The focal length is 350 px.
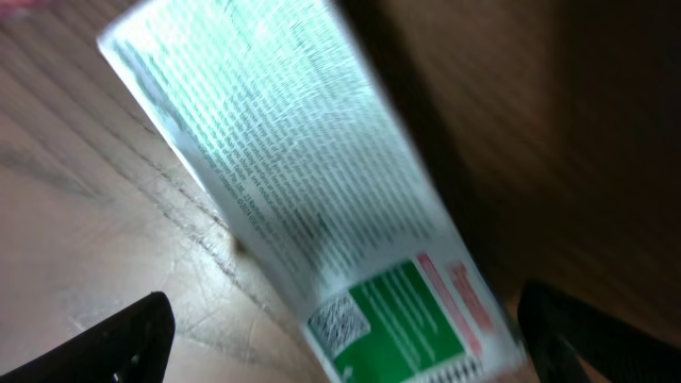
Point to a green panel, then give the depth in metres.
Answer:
(410, 310), 0.090 metres

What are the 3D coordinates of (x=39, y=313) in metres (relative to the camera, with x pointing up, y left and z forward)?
(-0.046, 0.112, 0.129)

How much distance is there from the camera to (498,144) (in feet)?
0.316

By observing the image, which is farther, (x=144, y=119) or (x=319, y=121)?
(x=144, y=119)

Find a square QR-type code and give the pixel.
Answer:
[337,320]

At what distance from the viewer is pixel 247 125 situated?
87mm

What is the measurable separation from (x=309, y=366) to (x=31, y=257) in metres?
0.107

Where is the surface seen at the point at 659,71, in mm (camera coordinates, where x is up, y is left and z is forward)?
(30, -83, 88)

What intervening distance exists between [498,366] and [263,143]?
0.085 m

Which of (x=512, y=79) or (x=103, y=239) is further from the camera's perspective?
(x=103, y=239)

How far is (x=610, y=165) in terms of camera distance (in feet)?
0.311

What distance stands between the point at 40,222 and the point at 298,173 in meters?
0.099

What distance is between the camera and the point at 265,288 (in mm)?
116

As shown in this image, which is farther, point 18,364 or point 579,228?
point 18,364

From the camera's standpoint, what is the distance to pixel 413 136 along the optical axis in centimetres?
9.8

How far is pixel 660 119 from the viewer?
0.297ft

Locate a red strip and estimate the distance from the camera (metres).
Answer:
[463, 293], 0.089 metres

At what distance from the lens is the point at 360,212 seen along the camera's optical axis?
3.51 inches

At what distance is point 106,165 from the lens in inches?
4.34

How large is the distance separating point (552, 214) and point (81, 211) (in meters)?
0.150
